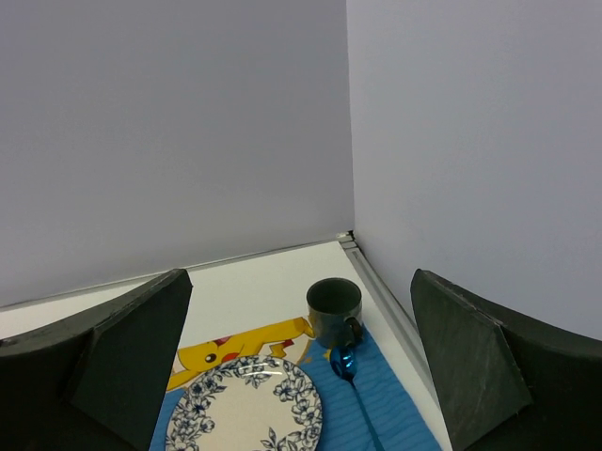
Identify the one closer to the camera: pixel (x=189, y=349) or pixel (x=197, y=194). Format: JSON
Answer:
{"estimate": "pixel (x=189, y=349)"}
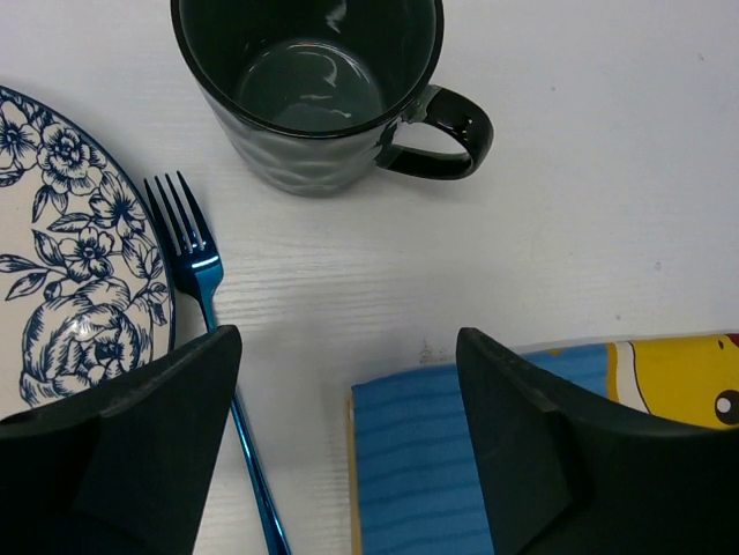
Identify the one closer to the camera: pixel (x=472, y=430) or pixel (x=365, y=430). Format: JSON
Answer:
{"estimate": "pixel (x=472, y=430)"}
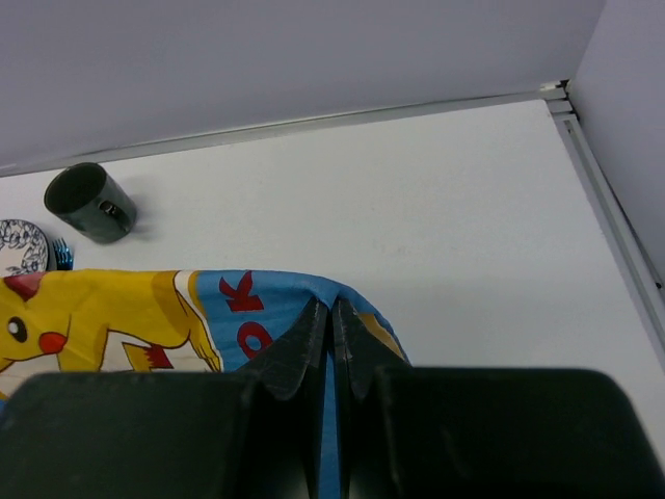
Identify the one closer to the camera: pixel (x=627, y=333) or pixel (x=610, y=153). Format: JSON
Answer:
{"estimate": "pixel (x=627, y=333)"}
